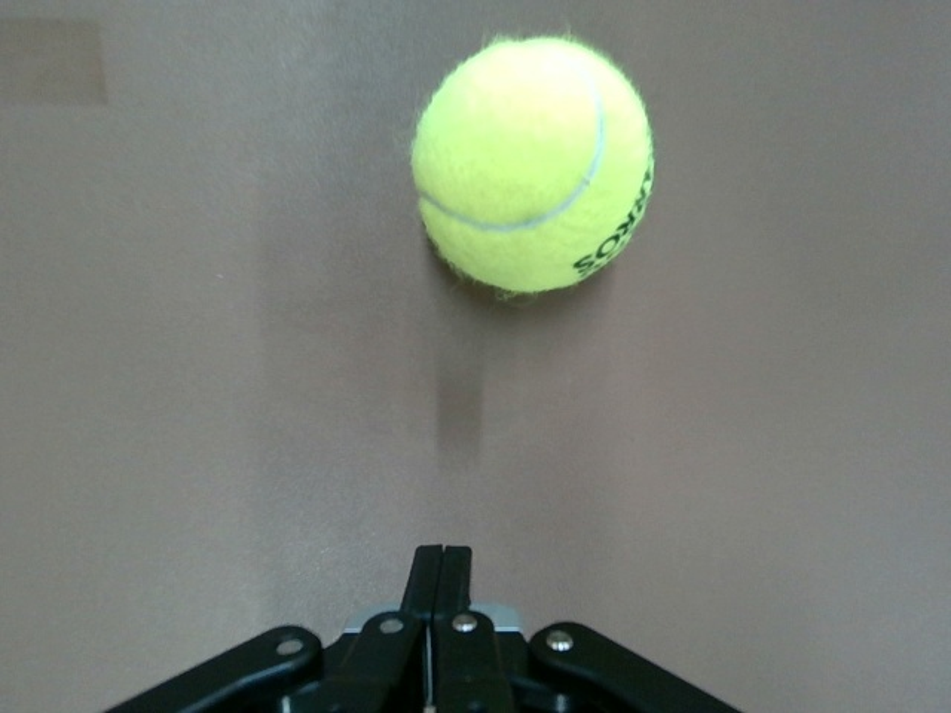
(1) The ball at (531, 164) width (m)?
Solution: 0.065 m
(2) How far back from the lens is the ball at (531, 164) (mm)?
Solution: 140 mm
